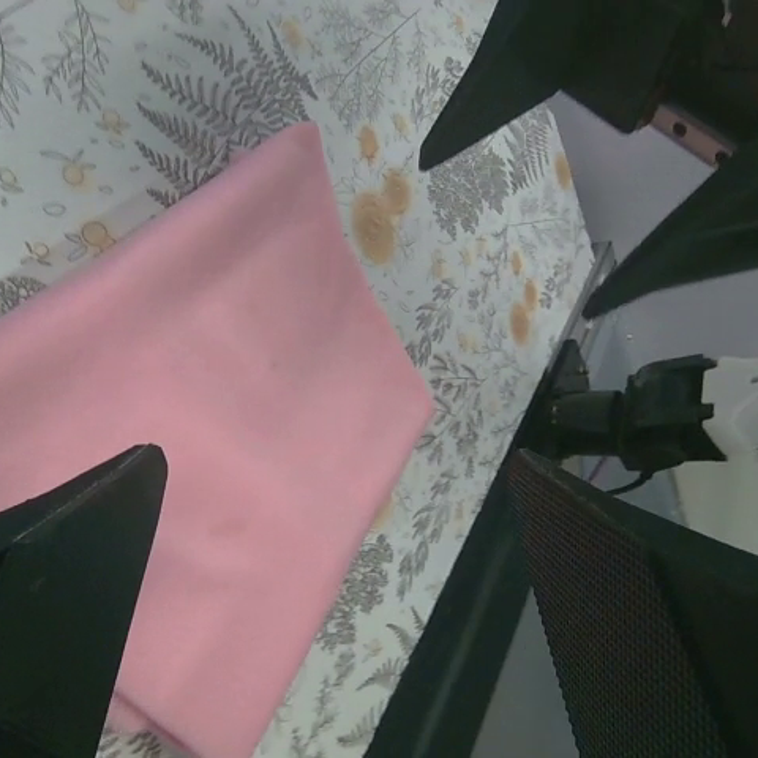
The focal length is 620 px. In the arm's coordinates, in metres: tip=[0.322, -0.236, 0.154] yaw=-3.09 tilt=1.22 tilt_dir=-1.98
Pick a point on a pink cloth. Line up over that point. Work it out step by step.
Pink cloth: at (228, 340)
Going straight down, the gripper lands at: (55, 457)
Offset right in the image ~ 0.067 m
Offset up in the image ~ 0.054 m
Image right, in the arm's axes = (cos(yaw), sin(yaw)) = (cos(-3.09), sin(-3.09)) = (-0.999, -0.052)
Image up, in the arm's axes = (-sin(yaw), cos(yaw)) = (0.052, -0.999)
Move = offset right * image right + offset up * image up = 0.067 * (-0.999, -0.052) + 0.054 * (0.052, -0.999) = (-0.064, -0.057) m
Goal = tip + move = (0.322, -0.236) + (-0.064, -0.057) = (0.258, -0.293) m
Distance to move = sqrt((-0.064)**2 + (-0.057)**2) = 0.086 m
Lined up already (within 0.02 m)? 0.086 >= 0.02, so no
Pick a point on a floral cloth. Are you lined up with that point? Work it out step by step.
Floral cloth: at (21, 130)
Going straight down, the gripper lands at: (55, 457)
Offset right in the image ~ -0.023 m
Offset up in the image ~ 0.123 m
Image right, in the arm's axes = (cos(yaw), sin(yaw)) = (cos(-3.09), sin(-3.09)) = (-0.999, -0.052)
Image up, in the arm's axes = (-sin(yaw), cos(yaw)) = (0.052, -0.999)
Move = offset right * image right + offset up * image up = -0.023 * (-0.999, -0.052) + 0.123 * (0.052, -0.999) = (0.029, -0.122) m
Goal = tip + move = (0.322, -0.236) + (0.029, -0.122) = (0.351, -0.358) m
Distance to move = sqrt(0.029**2 + (-0.122)**2) = 0.125 m
Lined up (within 0.02 m)? 0.125 >= 0.02, so no
